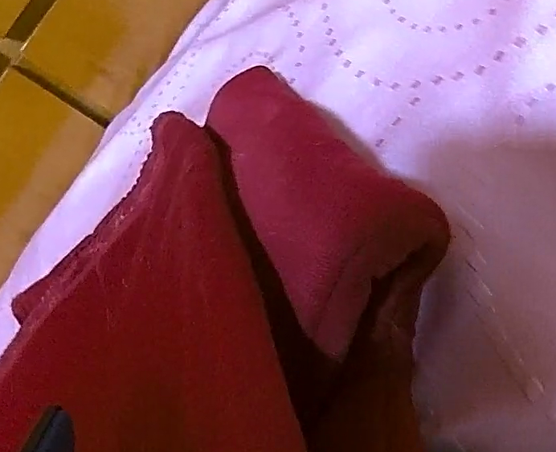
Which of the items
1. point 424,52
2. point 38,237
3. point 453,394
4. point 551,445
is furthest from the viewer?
point 38,237

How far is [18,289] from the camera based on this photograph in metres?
0.377

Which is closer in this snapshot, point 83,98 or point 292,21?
point 292,21

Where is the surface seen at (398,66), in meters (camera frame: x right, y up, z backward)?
(0.046, 0.060, -0.177)

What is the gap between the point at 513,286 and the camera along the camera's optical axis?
10.3cm

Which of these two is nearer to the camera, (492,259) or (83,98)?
(492,259)

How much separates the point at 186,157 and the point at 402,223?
103mm

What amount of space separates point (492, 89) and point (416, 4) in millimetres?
71

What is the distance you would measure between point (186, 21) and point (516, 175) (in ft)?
1.301

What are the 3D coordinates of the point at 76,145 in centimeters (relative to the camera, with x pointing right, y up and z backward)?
(-19.7, 8.5, -46.2)

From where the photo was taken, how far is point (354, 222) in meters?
0.101

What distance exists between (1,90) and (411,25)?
390 millimetres

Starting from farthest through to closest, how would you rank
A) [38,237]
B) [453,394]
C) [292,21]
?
1. [38,237]
2. [292,21]
3. [453,394]

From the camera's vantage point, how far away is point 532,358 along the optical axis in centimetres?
9.1

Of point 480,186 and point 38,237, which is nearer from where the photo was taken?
point 480,186

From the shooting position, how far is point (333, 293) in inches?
4.00

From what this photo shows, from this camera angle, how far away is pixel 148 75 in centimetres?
45.3

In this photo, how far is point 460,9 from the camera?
0.166 m

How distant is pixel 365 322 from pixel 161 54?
0.411m

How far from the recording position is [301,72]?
0.728 ft

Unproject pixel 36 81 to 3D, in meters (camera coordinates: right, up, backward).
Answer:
(-0.223, 0.144, -0.419)

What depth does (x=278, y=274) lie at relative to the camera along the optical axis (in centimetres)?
11.7

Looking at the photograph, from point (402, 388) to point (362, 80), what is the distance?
12.7 cm
